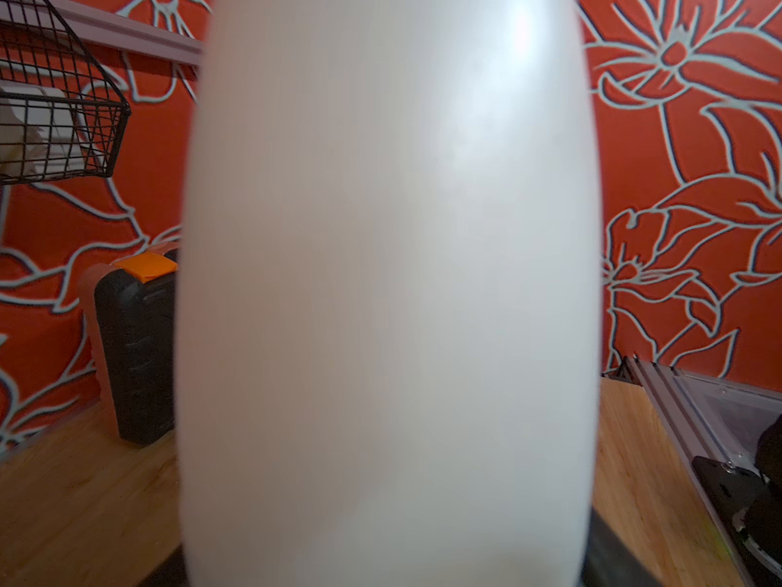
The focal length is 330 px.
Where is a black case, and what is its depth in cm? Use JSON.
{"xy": [139, 351], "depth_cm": 29.8}
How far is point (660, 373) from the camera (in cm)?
57.8
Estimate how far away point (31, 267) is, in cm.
34.8
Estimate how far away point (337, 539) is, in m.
0.054
